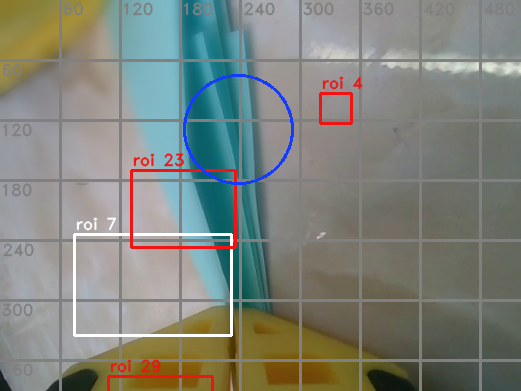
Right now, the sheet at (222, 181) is 3.5 centimetres from the gripper tips.
